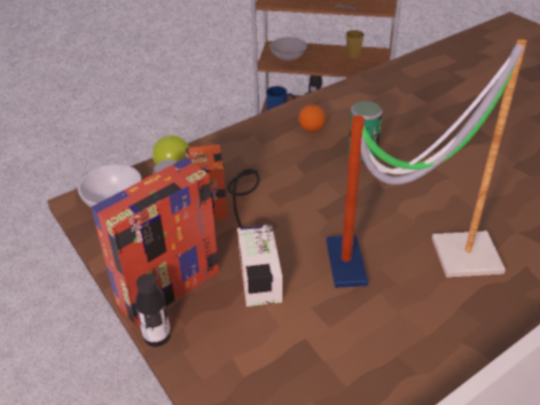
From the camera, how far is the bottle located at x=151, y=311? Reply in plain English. Relative to the camera, the bottle located at x=151, y=311 sits at a depth of 97 cm.
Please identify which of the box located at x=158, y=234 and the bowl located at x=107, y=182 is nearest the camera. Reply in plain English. Checking the box located at x=158, y=234 against the bowl located at x=107, y=182, the one with less depth is the box.
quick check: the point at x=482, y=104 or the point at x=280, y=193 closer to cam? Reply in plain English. Between the point at x=482, y=104 and the point at x=280, y=193, the one closer to the camera is the point at x=482, y=104.
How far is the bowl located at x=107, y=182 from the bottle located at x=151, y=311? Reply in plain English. Taking depth into account, the bowl located at x=107, y=182 and the bottle located at x=151, y=311 are 43 cm apart.
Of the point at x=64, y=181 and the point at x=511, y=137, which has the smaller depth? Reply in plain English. Of the two, the point at x=64, y=181 and the point at x=511, y=137, the one nearest the camera is the point at x=511, y=137.
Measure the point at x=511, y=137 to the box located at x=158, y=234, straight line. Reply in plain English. The point at x=511, y=137 and the box located at x=158, y=234 sit about 89 cm from each other.
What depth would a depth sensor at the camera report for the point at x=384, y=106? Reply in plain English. The image puts the point at x=384, y=106 at a depth of 154 cm.
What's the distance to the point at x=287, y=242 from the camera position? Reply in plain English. The point at x=287, y=242 lies at roughly 120 cm from the camera.
